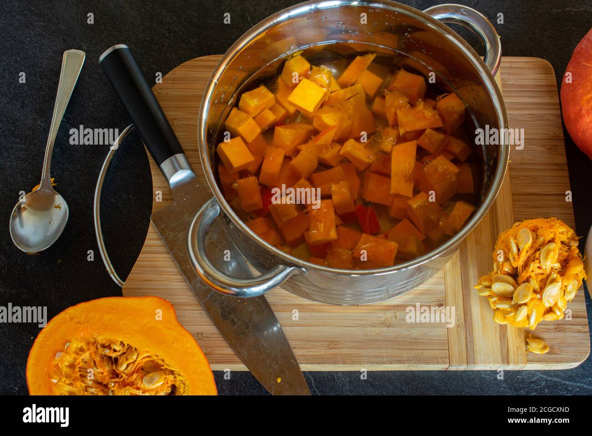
Regardless of distance from the camera, is the metal spoon or the black knife handle located at (140, 103) bigger?
the metal spoon
Please work out how wide the black knife handle located at (140, 103) is.
25 mm
Ignoring perspective, which is bigger, the spoon handle located at (61, 102) or the chef's knife?
the chef's knife
Tell me if the chef's knife would slide into a 20 mm opening without touching the sides.
no
Check which of the spoon handle located at (61, 102) and the chef's knife is farther from the camera.
the spoon handle
For a two-finger grasp, how wide is the diced pumpkin cube located at (403, 168)?
18 mm
